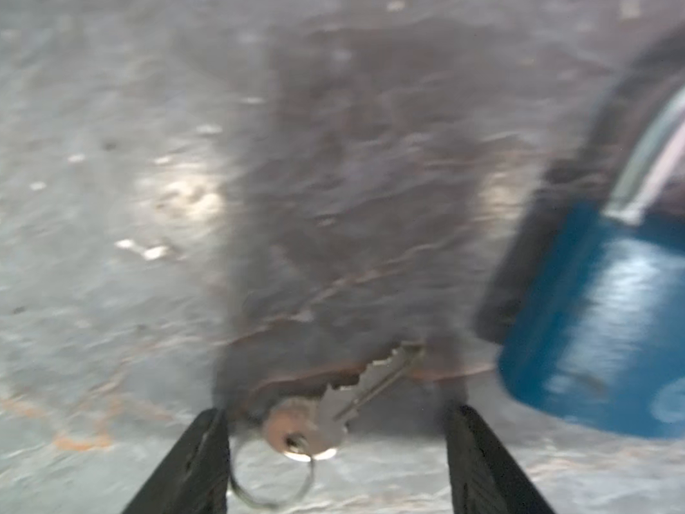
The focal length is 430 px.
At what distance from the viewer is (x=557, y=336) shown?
75 millimetres

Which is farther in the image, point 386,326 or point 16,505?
point 16,505

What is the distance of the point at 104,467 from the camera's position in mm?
115

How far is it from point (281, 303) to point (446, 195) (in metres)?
0.038

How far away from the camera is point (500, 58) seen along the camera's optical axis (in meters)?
0.063

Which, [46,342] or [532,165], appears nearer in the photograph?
[532,165]

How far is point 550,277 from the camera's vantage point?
76mm

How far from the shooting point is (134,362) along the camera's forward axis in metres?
0.097

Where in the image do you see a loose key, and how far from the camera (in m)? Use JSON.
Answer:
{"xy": [369, 378], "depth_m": 0.098}

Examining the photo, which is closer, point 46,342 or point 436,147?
point 436,147

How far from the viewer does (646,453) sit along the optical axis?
0.351ft

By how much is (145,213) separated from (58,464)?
0.075m

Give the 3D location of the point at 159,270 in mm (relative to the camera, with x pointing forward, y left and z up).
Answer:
(85, 35, -2)

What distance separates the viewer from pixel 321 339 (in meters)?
0.093

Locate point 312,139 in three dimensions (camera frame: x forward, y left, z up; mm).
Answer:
(71, 5, 19)

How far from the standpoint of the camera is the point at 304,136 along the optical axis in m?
0.070

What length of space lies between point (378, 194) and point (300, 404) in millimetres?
51
